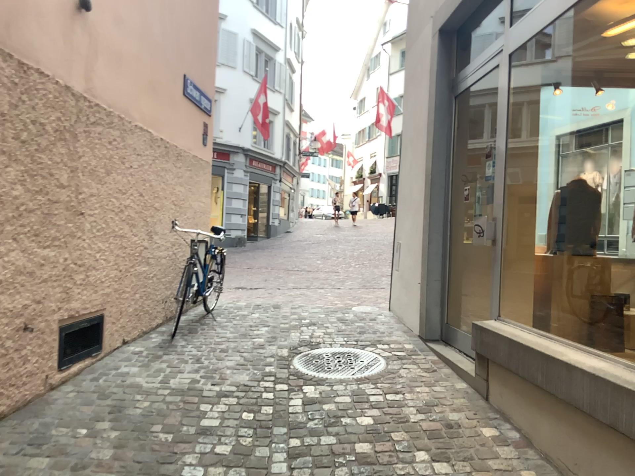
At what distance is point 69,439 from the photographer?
2658 millimetres

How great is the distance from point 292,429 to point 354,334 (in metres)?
2.09

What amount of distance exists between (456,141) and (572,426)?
289 centimetres

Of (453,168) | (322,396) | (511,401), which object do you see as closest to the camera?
(511,401)

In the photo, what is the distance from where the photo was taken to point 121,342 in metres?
4.37

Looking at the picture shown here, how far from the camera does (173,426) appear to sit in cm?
289

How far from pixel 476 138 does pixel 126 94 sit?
2976mm

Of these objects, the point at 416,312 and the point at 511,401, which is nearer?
the point at 511,401

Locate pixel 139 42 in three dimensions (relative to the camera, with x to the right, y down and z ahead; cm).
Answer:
(-144, -162, 436)

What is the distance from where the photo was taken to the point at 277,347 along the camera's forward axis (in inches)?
179

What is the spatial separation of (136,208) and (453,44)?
9.99 feet

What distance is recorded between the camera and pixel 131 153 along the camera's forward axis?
431cm

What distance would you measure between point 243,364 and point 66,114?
85.1 inches

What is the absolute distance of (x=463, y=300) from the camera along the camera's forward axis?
15.0 feet

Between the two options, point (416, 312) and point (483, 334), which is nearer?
point (483, 334)

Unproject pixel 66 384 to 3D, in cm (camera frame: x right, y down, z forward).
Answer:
(-159, 95, 342)

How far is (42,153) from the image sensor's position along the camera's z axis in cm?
308

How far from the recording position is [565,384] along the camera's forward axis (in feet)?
7.51

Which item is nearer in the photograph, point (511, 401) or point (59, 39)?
point (511, 401)

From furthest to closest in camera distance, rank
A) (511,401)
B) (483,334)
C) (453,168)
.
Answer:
(453,168) → (483,334) → (511,401)

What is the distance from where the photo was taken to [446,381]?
3.61 metres

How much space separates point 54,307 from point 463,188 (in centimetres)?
335

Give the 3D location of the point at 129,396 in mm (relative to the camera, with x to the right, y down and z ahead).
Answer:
(-1143, 988, 3281)
